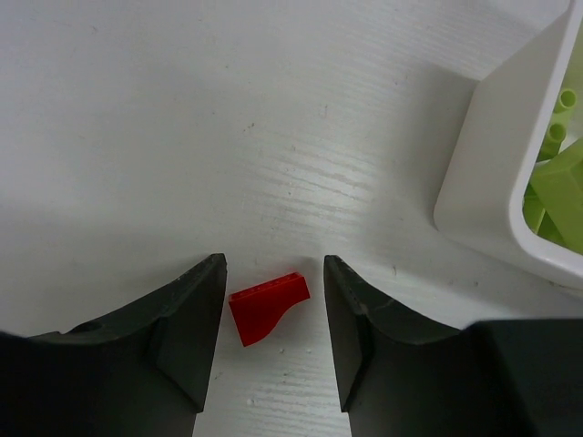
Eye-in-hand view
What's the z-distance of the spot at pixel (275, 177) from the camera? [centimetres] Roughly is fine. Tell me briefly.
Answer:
From the viewpoint of this photo, the spot at pixel (275, 177) is 16 centimetres away.
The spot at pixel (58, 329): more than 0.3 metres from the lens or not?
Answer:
no
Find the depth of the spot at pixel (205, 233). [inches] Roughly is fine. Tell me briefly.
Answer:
The depth of the spot at pixel (205, 233) is 6 inches.
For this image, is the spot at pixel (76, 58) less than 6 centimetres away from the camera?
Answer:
no
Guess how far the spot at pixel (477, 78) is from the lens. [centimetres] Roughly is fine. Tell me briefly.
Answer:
The spot at pixel (477, 78) appears at a camera distance of 18 centimetres.
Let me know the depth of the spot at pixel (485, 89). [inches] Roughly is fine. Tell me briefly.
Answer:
The spot at pixel (485, 89) appears at a camera distance of 6 inches.
